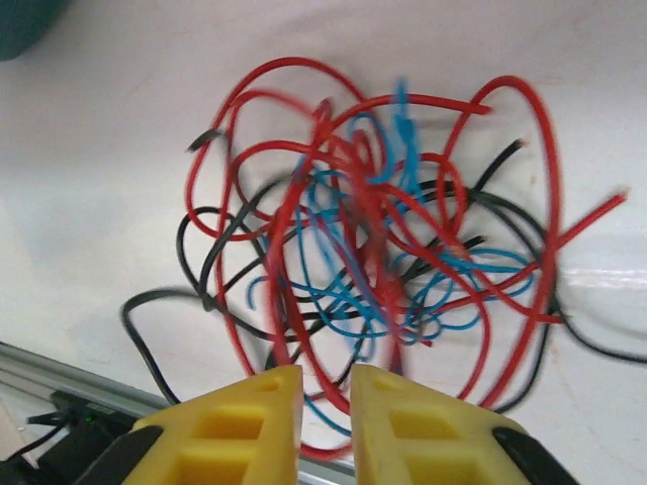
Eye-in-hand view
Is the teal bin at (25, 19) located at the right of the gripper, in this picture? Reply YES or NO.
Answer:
NO.
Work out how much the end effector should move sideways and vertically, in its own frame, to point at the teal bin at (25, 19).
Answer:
Left by 0.159 m / up by 0.084 m.
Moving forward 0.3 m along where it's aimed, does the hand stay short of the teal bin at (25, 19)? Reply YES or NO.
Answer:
NO.
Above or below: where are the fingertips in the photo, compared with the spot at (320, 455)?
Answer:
Above.
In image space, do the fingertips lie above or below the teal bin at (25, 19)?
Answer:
Below.
